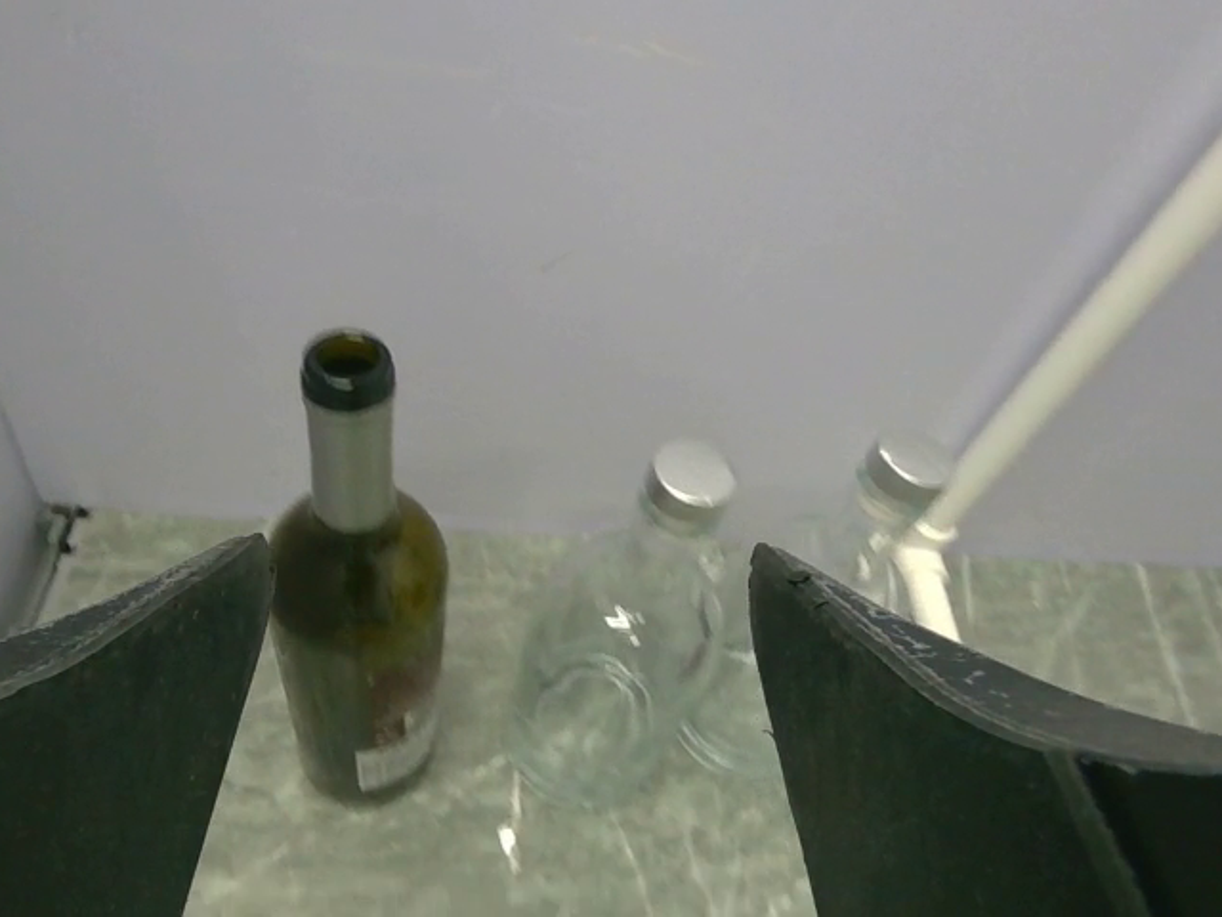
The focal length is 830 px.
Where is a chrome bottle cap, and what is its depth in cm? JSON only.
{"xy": [688, 476], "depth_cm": 30.8}
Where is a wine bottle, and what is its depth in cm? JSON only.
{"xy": [361, 558], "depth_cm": 29.9}
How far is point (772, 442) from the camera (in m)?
0.536
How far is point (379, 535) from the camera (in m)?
0.298
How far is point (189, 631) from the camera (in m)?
0.115
